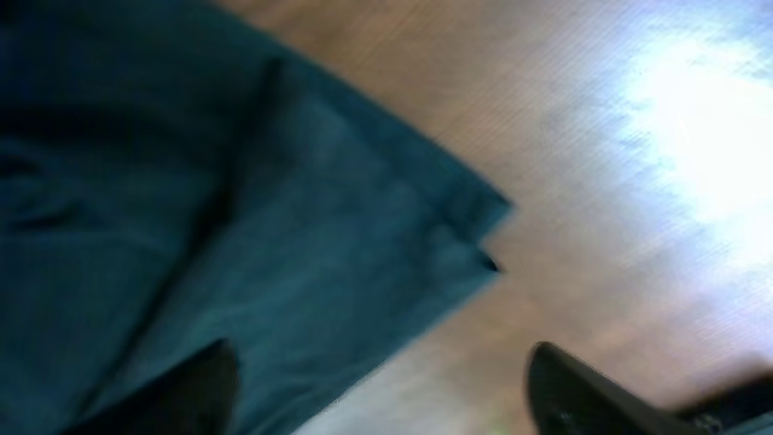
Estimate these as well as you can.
Compute the distance along the gripper's forward axis from the finger tips to the dark garment @ (232, 209).
A: 4.9 cm B: 10.1 cm
B: 10.1 cm
What lateral offset separates the dark garment @ (232, 209) from the gripper's fingertips?
A: left 7.3 cm B: right 7.3 cm
A: left 7.3 cm
